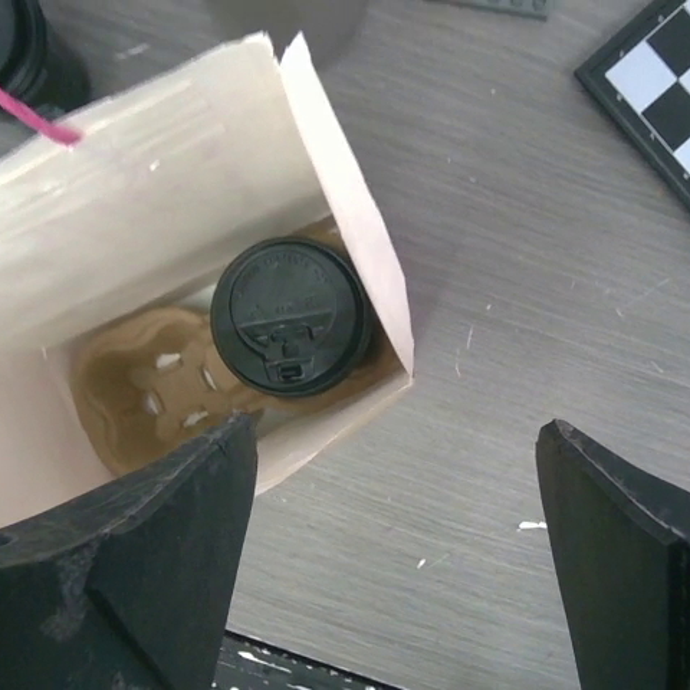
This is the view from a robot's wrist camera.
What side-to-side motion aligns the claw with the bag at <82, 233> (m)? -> 0.130 m left
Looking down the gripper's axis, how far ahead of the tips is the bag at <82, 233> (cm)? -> 11.9 cm
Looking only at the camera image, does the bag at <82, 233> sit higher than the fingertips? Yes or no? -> yes
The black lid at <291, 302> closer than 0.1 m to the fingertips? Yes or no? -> no
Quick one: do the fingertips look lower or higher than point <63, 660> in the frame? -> higher
